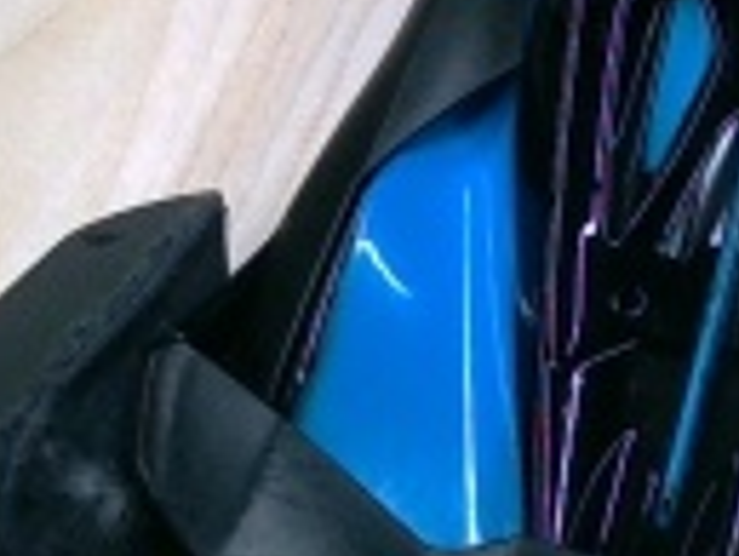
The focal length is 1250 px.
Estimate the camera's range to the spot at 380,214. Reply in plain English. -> The depth of the spot at 380,214 is 0.082 m.
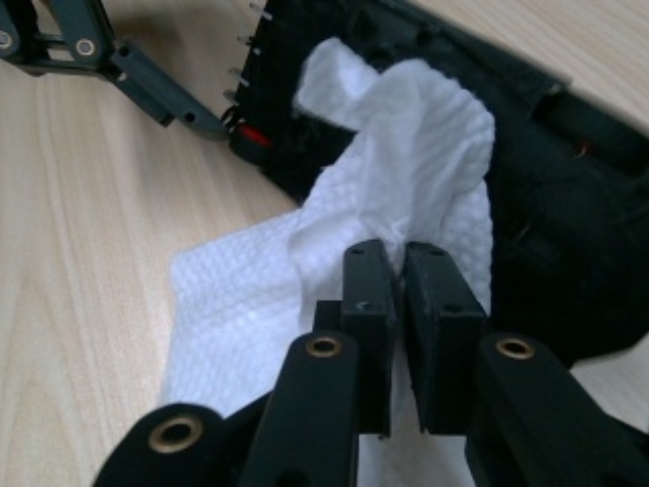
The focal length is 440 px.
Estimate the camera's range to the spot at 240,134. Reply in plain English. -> The depth of the spot at 240,134 is 0.157 m.
